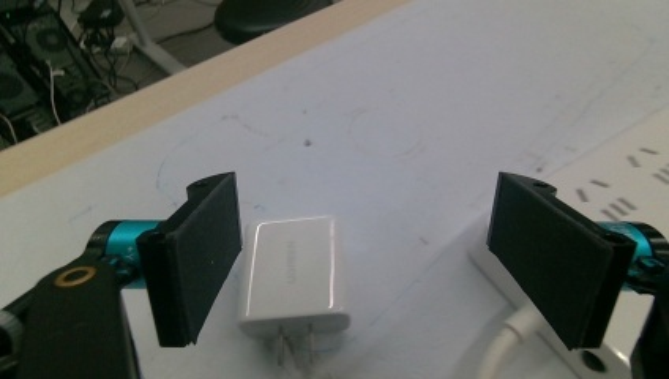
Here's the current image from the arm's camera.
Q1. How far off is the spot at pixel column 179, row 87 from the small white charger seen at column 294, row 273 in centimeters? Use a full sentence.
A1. The straight-line distance between the small white charger seen at column 294, row 273 and the spot at pixel column 179, row 87 is 21.9 centimetres.

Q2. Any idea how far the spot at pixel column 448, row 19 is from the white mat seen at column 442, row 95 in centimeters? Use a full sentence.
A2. The distance of the spot at pixel column 448, row 19 from the white mat seen at column 442, row 95 is about 12.1 centimetres.

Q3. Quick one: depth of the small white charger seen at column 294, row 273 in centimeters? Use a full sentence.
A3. The distance from the camera to the small white charger seen at column 294, row 273 is 14.8 centimetres.

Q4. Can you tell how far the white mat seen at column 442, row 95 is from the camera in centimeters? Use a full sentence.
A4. From where the picture was taken, the white mat seen at column 442, row 95 is about 26.2 centimetres away.

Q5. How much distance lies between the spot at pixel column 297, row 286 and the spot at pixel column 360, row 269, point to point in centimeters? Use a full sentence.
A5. The spot at pixel column 297, row 286 and the spot at pixel column 360, row 269 are 4.4 centimetres apart.

